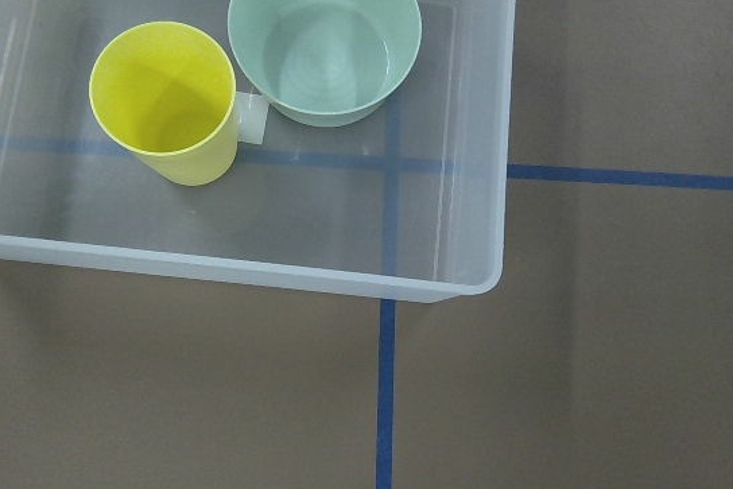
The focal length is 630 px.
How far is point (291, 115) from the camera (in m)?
0.402
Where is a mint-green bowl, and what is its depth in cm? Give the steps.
Pixel: (325, 34)
Edges: (231, 43), (419, 43)
Apparent size = 419 - 231 = 188 px
Physical size ≈ 11.7 cm
Distance from the camera = focal length × physical size / apparent size = 630 × 11.7 / 188 = 39.2 cm
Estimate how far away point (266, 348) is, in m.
0.393
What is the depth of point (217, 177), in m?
0.404
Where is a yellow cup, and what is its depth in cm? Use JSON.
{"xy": [163, 82], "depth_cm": 38.2}
